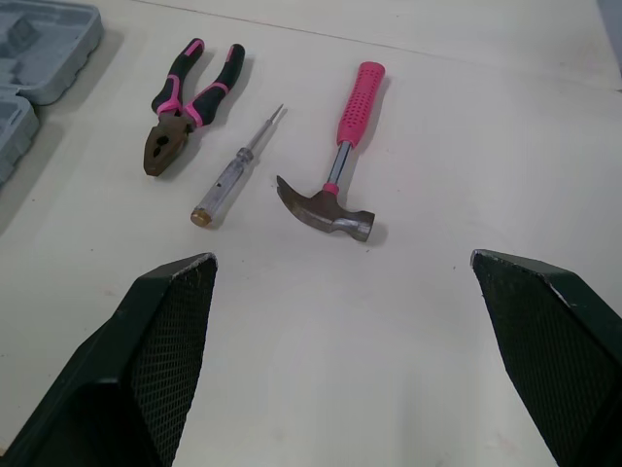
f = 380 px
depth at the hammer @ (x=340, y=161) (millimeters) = 278
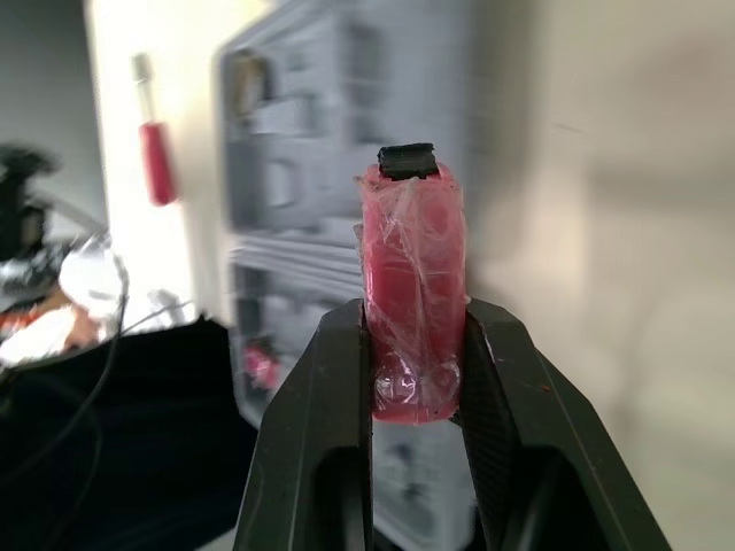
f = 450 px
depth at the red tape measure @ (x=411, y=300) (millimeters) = 77
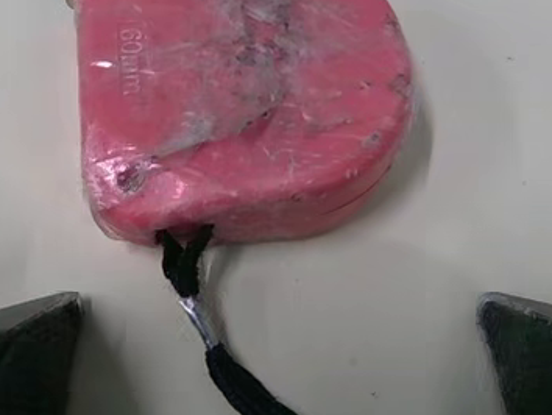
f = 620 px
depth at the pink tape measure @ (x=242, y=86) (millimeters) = 97
